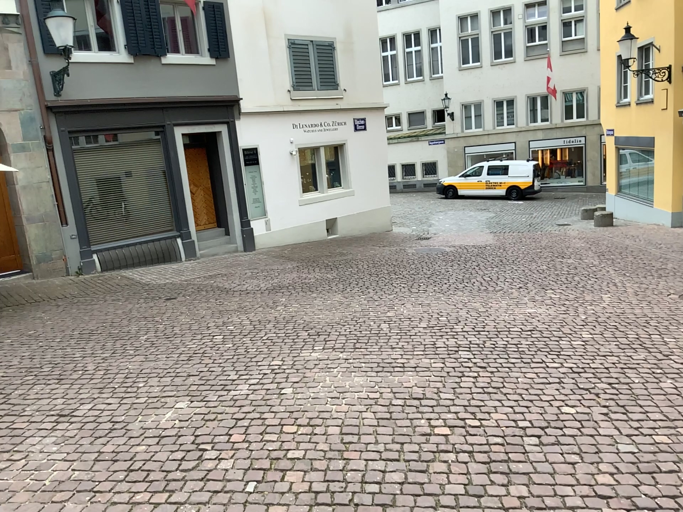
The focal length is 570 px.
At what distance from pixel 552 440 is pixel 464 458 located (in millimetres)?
582

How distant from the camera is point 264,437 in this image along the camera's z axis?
3396 mm

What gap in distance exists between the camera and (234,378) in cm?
448

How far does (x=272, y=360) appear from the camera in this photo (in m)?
4.91

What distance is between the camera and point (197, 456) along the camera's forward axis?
320cm

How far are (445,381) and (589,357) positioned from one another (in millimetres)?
1355

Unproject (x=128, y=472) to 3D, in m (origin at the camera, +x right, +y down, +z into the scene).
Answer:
(-1.11, 1.16, 3.04)

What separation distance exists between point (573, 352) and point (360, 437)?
7.91ft

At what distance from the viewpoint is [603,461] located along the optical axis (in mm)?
3004

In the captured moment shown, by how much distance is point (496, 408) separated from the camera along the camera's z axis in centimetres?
373

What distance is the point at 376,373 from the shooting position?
4461 millimetres

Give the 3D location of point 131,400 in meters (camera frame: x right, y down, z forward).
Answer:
(-1.49, 1.05, 4.13)

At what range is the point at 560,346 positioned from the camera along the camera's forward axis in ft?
16.4

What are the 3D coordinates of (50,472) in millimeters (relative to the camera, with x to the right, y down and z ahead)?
(-1533, 1162, 3057)

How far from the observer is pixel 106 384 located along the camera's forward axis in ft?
14.9
